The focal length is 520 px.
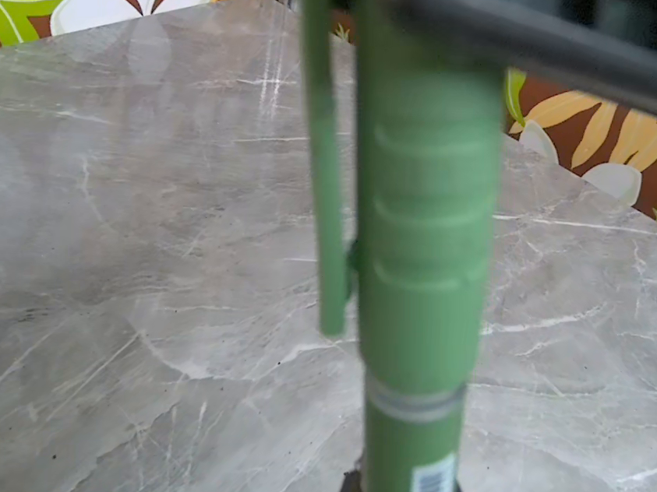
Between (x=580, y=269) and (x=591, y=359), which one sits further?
(x=580, y=269)

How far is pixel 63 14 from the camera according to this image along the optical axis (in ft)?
1.858

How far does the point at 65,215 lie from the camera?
1.326 ft

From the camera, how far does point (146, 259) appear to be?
39.1 cm

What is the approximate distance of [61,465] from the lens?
292 mm

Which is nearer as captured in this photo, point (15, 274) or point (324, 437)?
point (324, 437)

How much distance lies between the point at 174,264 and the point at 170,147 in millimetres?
131

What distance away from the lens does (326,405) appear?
1.110 feet

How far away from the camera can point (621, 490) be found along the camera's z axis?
13.02 inches

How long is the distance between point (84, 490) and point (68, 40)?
0.440 metres

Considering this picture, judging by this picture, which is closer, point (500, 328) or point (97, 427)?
point (97, 427)

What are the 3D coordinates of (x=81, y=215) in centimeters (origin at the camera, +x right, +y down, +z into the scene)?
(-17.5, -2.3, 40.7)

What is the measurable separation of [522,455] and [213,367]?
204 millimetres

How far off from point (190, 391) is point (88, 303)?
3.46 inches

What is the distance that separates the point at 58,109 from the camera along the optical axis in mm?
485

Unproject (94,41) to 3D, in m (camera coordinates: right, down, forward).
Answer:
(-0.238, -0.201, 0.571)

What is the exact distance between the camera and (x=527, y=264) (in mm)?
465
